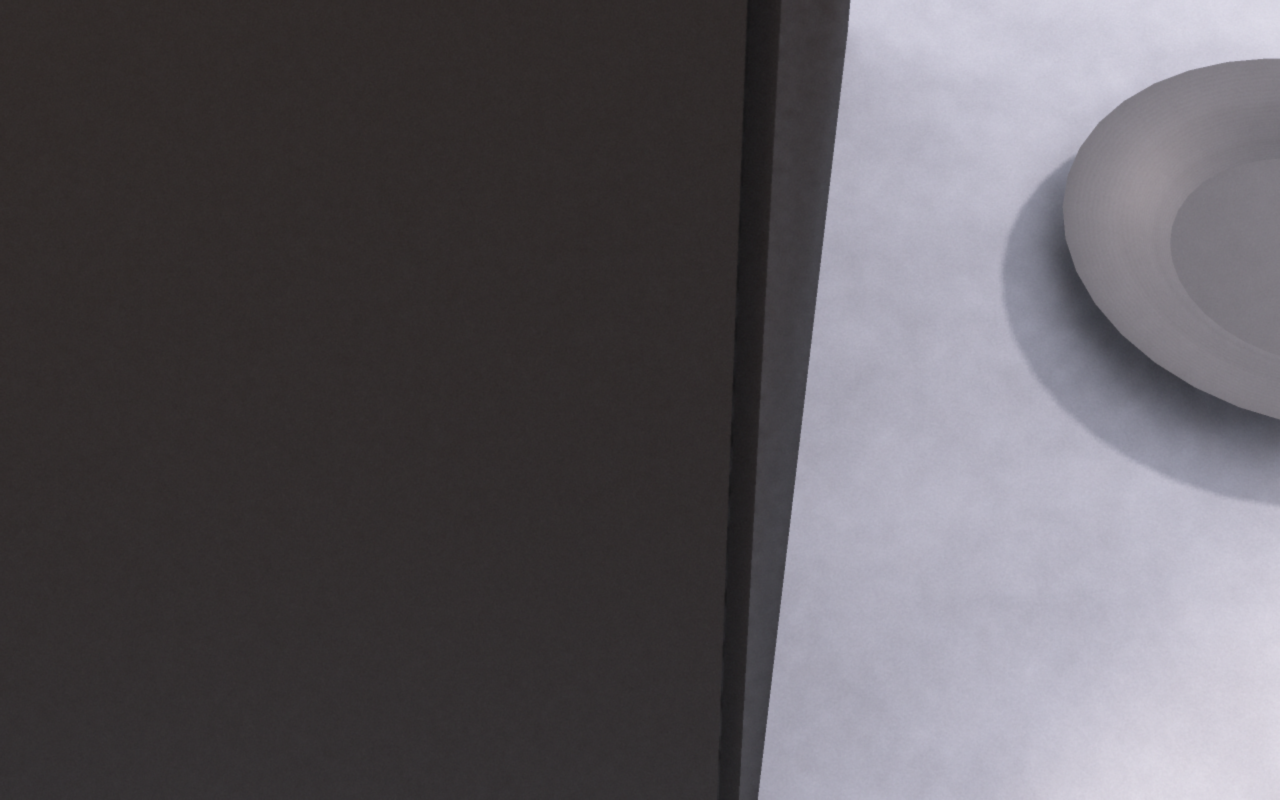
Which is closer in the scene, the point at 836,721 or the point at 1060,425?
the point at 836,721

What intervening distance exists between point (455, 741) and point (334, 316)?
106 mm

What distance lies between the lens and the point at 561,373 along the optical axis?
30.1 centimetres

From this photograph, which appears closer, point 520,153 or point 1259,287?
point 520,153

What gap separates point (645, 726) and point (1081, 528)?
243 mm

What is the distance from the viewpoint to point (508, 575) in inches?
13.37

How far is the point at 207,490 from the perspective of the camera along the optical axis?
0.333 metres

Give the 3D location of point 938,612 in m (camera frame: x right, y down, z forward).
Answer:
(0.075, 0.053, 0.565)

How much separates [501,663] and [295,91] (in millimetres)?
121

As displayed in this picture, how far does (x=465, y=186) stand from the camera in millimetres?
277

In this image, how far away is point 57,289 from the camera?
302 mm

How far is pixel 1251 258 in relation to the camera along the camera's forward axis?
637 millimetres

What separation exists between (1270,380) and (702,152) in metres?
0.368

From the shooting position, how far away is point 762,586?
40.1cm

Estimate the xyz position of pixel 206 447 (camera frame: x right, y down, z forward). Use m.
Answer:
(-0.062, 0.007, 0.325)

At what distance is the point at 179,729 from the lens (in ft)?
1.275

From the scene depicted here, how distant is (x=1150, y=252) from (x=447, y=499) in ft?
1.165

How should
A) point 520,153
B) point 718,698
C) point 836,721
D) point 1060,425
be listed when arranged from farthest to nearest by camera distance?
point 1060,425, point 836,721, point 718,698, point 520,153

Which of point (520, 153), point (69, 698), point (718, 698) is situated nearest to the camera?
point (520, 153)

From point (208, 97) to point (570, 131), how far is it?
44 mm

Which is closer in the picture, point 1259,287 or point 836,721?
point 836,721

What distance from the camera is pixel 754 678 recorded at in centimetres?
40.8

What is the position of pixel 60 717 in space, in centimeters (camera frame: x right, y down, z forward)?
(-10.0, 5.5, 39.1)
